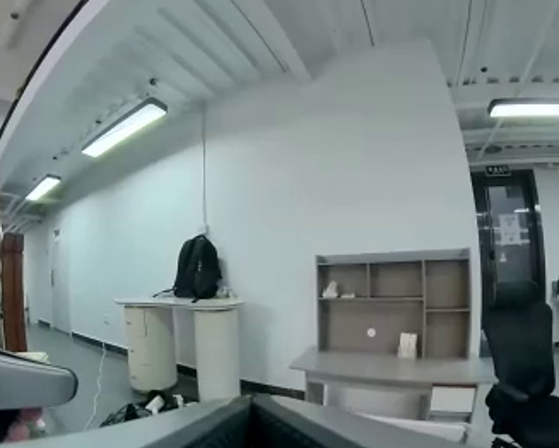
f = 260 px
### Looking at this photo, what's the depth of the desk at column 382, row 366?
The depth is 116.1cm.

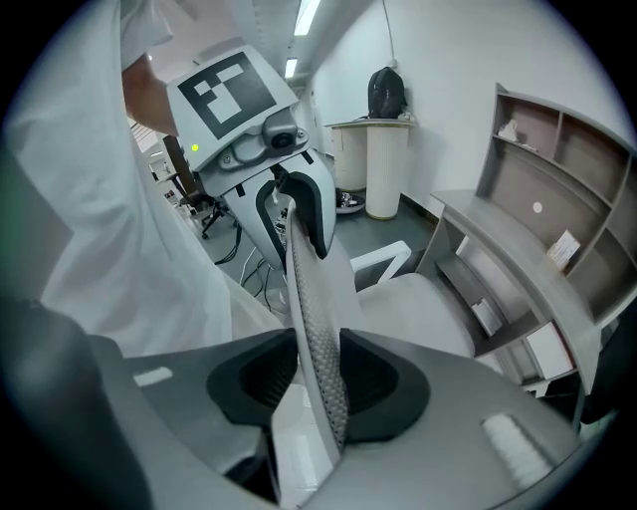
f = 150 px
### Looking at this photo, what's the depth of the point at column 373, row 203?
The depth is 115.4cm.

